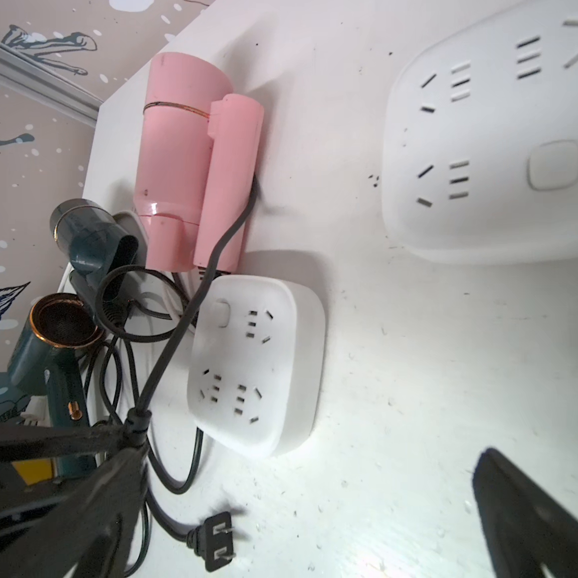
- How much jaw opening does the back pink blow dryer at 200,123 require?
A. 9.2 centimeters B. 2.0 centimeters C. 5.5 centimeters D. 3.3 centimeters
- A.
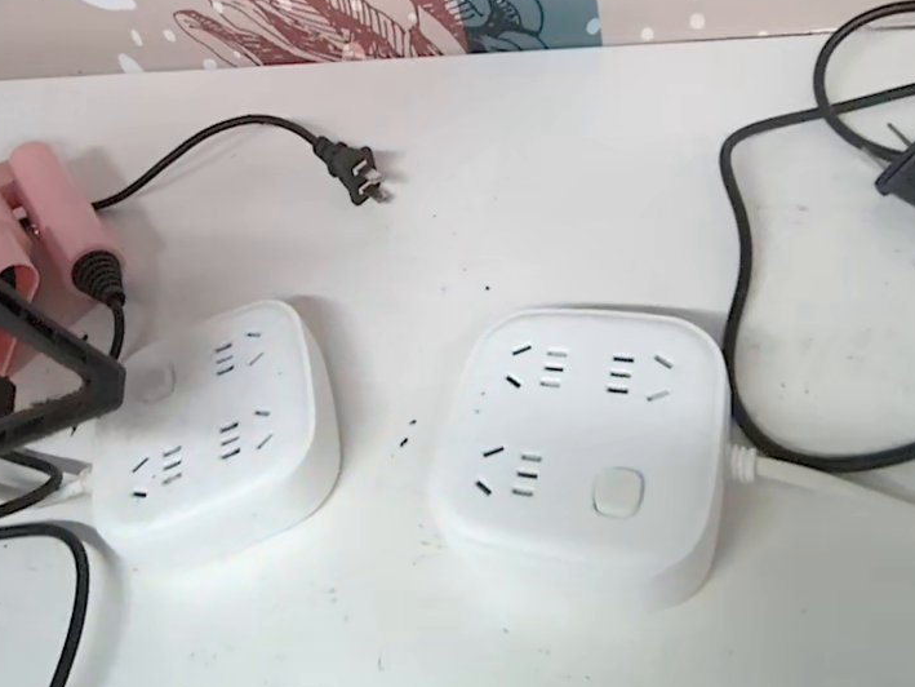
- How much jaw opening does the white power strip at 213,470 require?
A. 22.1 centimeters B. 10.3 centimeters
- B.
